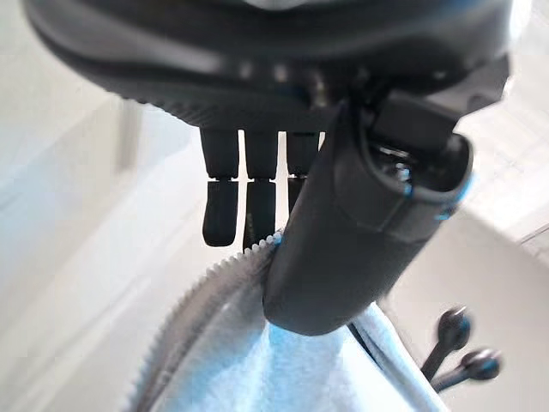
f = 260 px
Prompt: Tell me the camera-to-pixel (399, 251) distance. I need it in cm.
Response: 6.1

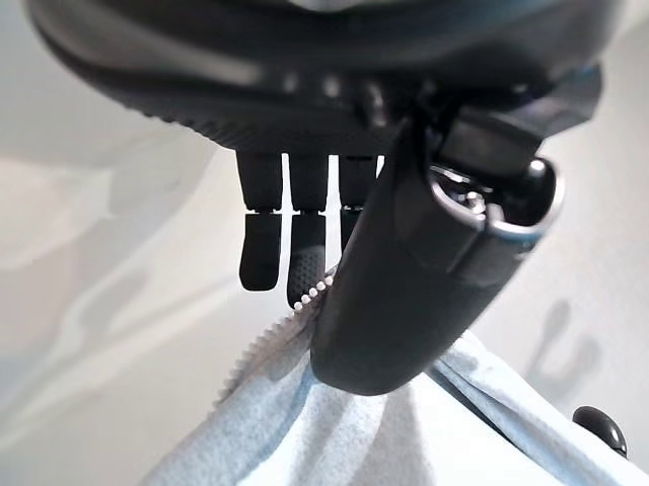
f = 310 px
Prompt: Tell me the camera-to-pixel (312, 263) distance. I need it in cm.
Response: 14.3

